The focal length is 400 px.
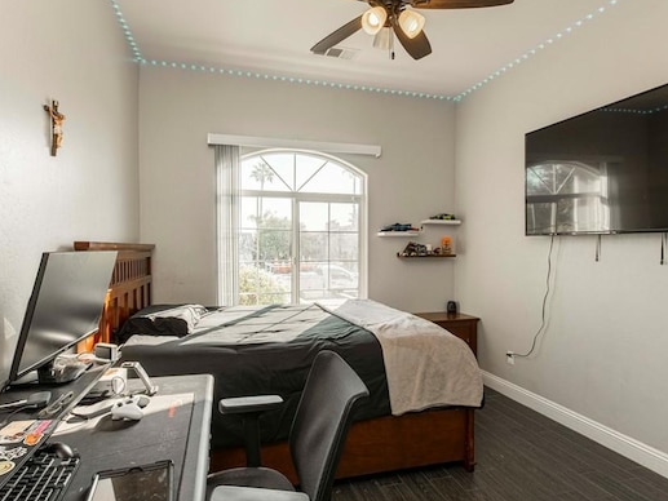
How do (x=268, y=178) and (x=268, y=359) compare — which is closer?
(x=268, y=359)

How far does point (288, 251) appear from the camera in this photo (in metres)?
4.18

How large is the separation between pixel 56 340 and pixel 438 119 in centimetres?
418

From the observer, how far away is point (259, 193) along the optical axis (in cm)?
406

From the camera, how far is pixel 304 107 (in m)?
4.05

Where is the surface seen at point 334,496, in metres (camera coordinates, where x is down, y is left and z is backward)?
(1.33, 0.00, -2.13)

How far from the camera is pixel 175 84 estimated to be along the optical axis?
3712mm

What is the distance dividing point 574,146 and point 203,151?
3155mm

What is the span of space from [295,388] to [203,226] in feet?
7.37

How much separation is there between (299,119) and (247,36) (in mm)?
1026

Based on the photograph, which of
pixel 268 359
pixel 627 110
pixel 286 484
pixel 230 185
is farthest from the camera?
pixel 230 185

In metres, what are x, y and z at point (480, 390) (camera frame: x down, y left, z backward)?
(0.83, -0.86, -2.35)

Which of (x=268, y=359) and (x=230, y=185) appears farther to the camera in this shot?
(x=230, y=185)

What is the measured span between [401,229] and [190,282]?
2214mm

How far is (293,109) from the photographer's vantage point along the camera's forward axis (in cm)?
403

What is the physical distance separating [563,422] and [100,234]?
11.8 feet

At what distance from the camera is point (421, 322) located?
8.68 ft

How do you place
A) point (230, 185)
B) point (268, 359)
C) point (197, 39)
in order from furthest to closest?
point (230, 185) → point (197, 39) → point (268, 359)

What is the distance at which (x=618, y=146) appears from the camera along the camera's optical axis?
8.51 feet

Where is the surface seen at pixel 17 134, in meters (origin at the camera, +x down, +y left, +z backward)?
(-0.44, 1.19, -1.47)

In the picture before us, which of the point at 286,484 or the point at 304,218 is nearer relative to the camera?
the point at 286,484

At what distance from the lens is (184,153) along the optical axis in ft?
12.4

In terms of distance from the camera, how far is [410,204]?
14.5ft
